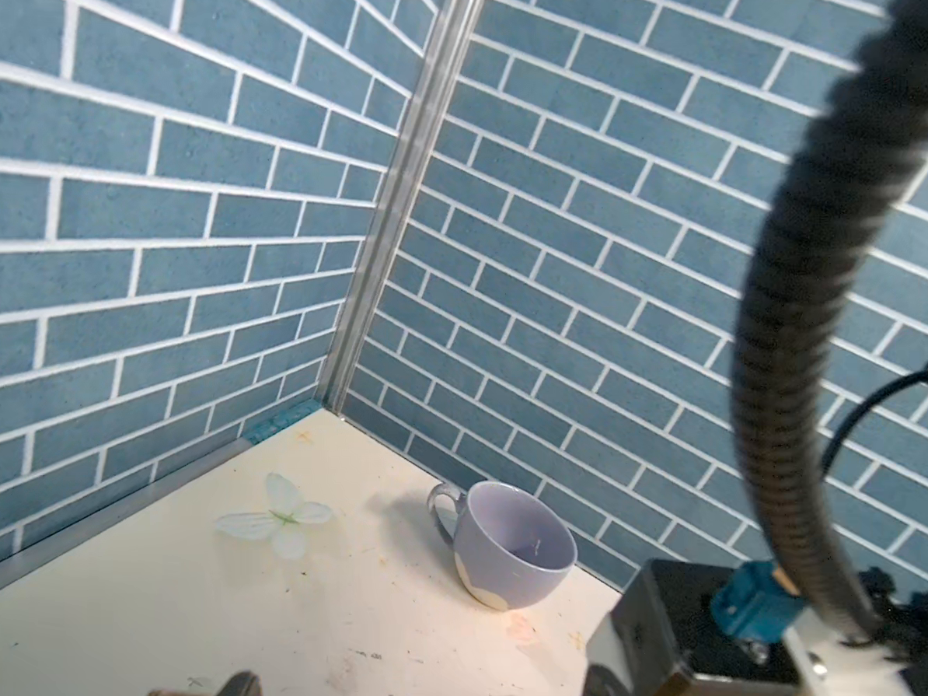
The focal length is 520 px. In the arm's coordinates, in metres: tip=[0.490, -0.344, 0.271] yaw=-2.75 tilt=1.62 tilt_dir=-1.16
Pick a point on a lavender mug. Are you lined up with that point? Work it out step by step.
Lavender mug: at (521, 575)
Going straight down, the gripper lands: below the image
Error right in the image ≈ 0.183 m
Error up in the image ≈ 0.303 m
Image right, in the arm's axes = (cos(yaw), sin(yaw)) = (cos(-2.75), sin(-2.75)) = (-0.924, -0.382)
Image up, in the arm's axes = (-sin(yaw), cos(yaw)) = (0.382, -0.924)
Move = error right × image right + error up × image up = 0.183 × (-0.924, -0.382) + 0.303 × (0.382, -0.924) = (-0.053, -0.350) m
New position = tip + move = (0.490, -0.344) + (-0.053, -0.350) = (0.437, -0.694) m
Length of the move = √((-0.053)² + (-0.350)²) = 0.354 m
Lined up (within 0.02 m)? 0.354 ≥ 0.02, so no
